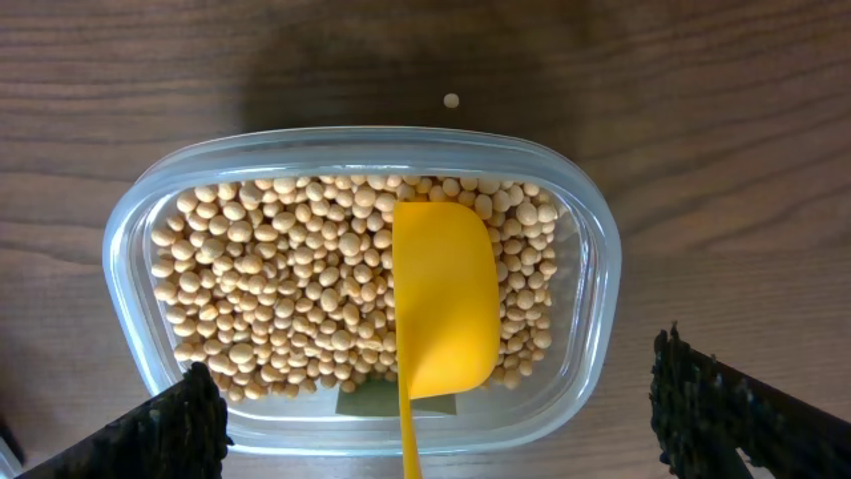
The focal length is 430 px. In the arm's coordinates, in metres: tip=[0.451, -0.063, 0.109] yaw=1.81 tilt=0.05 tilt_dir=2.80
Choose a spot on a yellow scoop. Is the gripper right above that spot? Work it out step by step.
Yellow scoop: at (443, 300)
Spot straight below the gripper: (418, 304)
Gap right in the image ~ 0.008 m
Gap up in the image ~ 0.000 m
Image right, in the arm's axes = (cos(yaw), sin(yaw)) = (cos(1.81), sin(1.81)) = (-0.237, 0.972)
Image up, in the arm's axes = (-sin(yaw), cos(yaw)) = (-0.972, -0.237)
Move = gap right * image right + gap up * image up = 0.008 * (-0.237, 0.972) + 0.000 * (-0.972, -0.237) = (-0.002, 0.008) m
Target = tip + move = (0.451, -0.063) + (-0.002, 0.008) = (0.449, -0.055) m
Distance to move = sqrt((-0.002)**2 + 0.008**2) = 0.008 m
Lined up (within 0.02 m)? 0.008 < 0.02, so yes
